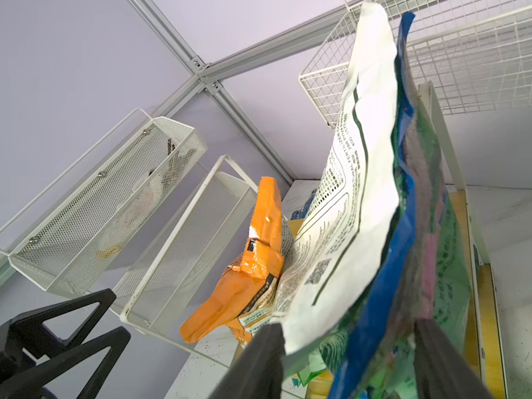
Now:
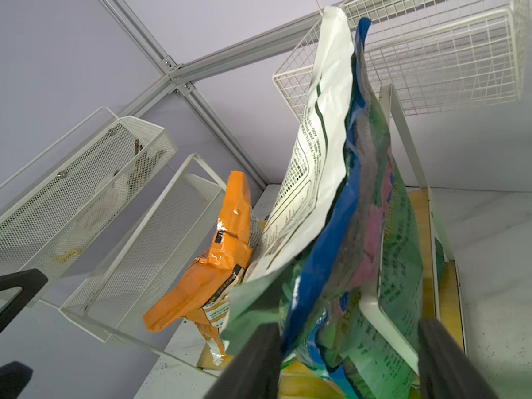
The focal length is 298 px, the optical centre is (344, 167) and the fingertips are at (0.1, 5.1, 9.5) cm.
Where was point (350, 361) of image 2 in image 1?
[395, 393]
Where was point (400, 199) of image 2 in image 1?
[446, 213]
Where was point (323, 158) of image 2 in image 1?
[363, 171]
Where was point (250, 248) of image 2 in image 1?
[282, 256]
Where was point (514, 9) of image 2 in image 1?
out of view
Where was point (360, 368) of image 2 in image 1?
out of view
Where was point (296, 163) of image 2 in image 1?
[331, 173]
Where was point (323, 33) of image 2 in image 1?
[360, 33]
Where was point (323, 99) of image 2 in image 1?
[362, 106]
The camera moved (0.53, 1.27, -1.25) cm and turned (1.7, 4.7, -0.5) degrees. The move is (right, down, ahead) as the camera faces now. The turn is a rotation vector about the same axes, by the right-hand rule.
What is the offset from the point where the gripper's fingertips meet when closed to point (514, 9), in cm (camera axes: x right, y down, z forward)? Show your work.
Same point in image 1: out of view, so can't triangulate
Estimated depth ~ 21.9 cm
Right of the camera ~ 12.5 cm
Down from the camera ~ -10.8 cm
From the fingertips = (right, down, depth) - fingertips = (12.5, -10.8, 21.9) - (0.1, 5.1, 9.5) = (12.4, -15.9, 12.4) cm
Between the fingers? no
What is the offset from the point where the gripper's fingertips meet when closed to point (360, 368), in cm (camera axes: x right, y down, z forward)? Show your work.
Same point in image 1: out of view, so can't triangulate
Estimated depth ~ 17.6 cm
Right of the camera ~ 0.9 cm
Down from the camera ~ 11.1 cm
From the fingertips = (right, down, depth) - fingertips = (0.9, 11.1, 17.6) - (0.1, 5.1, 9.5) = (0.8, 6.0, 8.1) cm
Between the fingers? no
